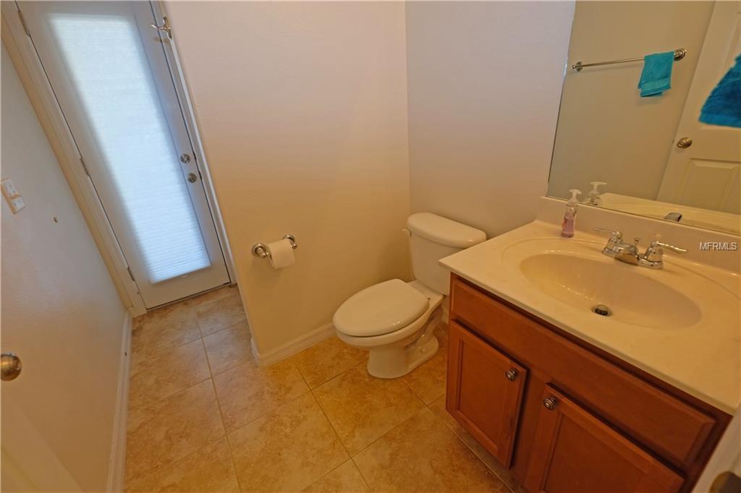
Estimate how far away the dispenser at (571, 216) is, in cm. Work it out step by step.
Edges: (575, 188), (566, 237)
Real size ~ 17.3 cm
Size in the image = sqrt((575 - 566)**2 + (237 - 188)**2) = 50 px
Focal length ~ 310 px
Distance from the camera = focal length * real size / size in the image = 310 * 17.3 / 50 = 107.3 cm
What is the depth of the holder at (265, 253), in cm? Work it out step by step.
Edges: (251, 253), (295, 240)
Real size ~ 22.7 cm
Size in the image = sqrt((295 - 251)**2 + (253 - 240)**2) = 46 px
Distance from the camera = focal length * real size / size in the image = 310 * 22.7 / 46 = 153.0 cm
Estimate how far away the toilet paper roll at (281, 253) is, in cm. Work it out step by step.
Edges: (281, 239), (281, 268)
Real size ~ 14.3 cm
Size in the image = 268 - 239 = 29 px
Distance from the camera = focal length * real size / size in the image = 310 * 14.3 / 29 = 152.9 cm
